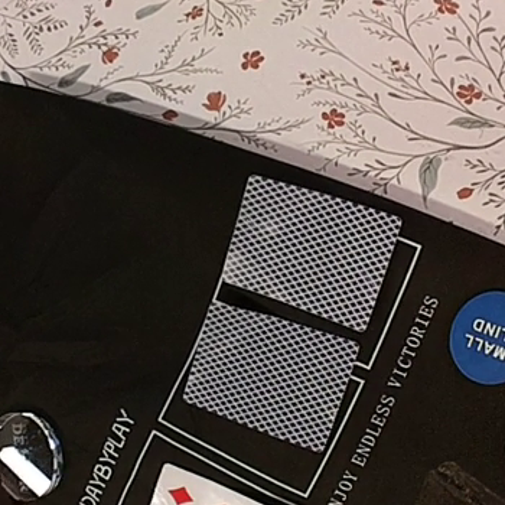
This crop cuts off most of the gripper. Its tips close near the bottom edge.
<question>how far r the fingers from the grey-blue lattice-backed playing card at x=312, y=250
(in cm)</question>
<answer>18.1 centimetres in a straight line.</answer>
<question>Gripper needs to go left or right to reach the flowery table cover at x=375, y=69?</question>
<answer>I'm going with right.</answer>
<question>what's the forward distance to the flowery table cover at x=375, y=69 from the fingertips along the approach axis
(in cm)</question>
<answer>25.1 centimetres from the fingertips.</answer>
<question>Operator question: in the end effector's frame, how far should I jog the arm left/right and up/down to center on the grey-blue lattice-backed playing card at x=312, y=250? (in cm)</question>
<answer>You'd move 5.4 centimetres right and 2.3 centimetres down.</answer>
